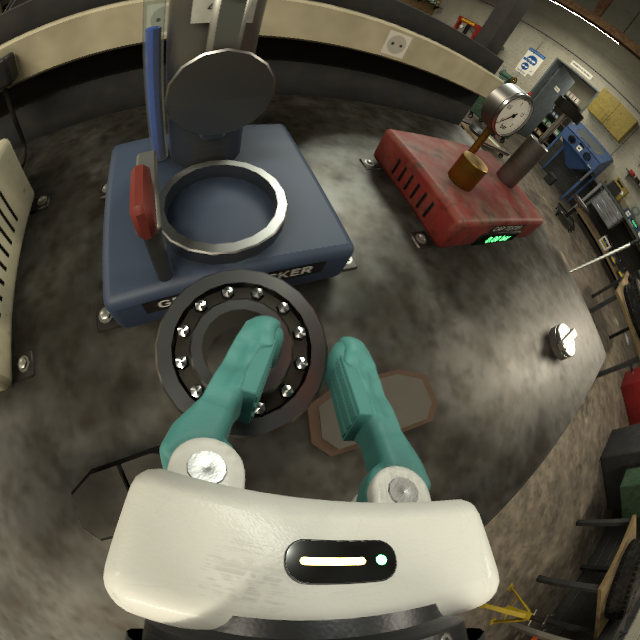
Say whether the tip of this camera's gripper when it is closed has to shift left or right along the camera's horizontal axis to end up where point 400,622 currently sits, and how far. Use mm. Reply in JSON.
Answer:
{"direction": "right", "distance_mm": 18}

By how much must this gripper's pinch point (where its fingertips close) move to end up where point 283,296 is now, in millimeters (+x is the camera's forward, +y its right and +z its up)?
(2, -9, 23)

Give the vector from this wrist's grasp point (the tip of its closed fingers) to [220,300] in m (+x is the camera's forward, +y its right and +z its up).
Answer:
(-0.003, -0.036, 0.021)

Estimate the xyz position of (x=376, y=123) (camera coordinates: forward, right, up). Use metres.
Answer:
(0.443, 0.105, 0.364)

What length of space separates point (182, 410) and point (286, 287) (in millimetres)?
67

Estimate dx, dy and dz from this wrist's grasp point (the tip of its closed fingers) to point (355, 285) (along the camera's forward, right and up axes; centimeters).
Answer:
(15.4, 4.1, 4.6)

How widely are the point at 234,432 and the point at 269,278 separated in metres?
0.066

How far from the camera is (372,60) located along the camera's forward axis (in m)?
0.383

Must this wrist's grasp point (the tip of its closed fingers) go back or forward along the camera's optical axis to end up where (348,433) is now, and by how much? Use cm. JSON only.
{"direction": "back", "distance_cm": 2.9}

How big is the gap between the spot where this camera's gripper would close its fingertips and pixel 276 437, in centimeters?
11.3

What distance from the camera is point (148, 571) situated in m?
0.024

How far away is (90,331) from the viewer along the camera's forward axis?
0.615 ft

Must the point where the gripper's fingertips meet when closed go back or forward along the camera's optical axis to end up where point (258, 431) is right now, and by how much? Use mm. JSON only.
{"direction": "back", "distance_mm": 21}

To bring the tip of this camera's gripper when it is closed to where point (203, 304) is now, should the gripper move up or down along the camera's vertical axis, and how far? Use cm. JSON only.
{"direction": "up", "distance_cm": 1.9}

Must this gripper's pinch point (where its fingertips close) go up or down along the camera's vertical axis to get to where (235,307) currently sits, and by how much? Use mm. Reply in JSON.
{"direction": "up", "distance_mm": 18}

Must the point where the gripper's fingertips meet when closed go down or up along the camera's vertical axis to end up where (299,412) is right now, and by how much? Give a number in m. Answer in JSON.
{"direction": "down", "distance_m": 0.023}

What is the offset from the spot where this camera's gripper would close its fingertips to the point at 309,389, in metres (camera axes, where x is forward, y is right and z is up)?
(-0.010, 0.003, -0.015)

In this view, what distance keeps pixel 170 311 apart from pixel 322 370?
0.068 metres

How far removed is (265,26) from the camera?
0.819 feet

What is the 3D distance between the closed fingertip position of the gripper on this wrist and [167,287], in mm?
114
